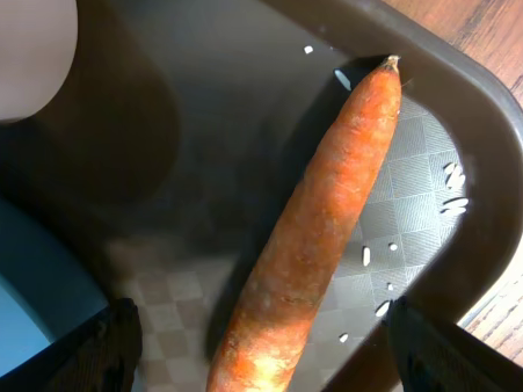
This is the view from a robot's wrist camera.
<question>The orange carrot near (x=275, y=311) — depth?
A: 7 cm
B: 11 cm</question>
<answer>B: 11 cm</answer>
